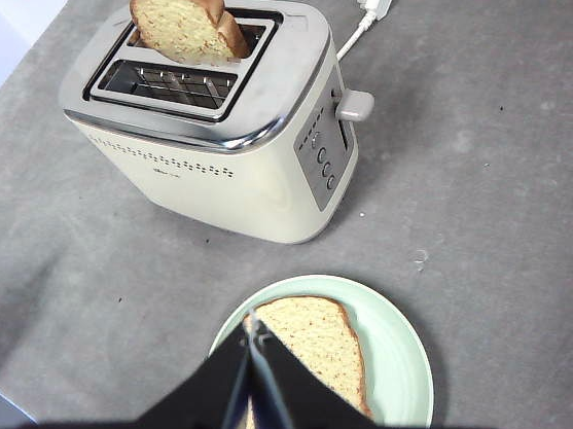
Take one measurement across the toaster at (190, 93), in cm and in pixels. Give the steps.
Physical span: about 28.4 cm
Edge pixels: (76, 60), (356, 143)
Apparent span = sqrt((356 - 76)^2 + (143 - 60)^2) = 292 px
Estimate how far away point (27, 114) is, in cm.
76.5
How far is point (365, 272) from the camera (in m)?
0.453
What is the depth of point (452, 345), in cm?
39.8
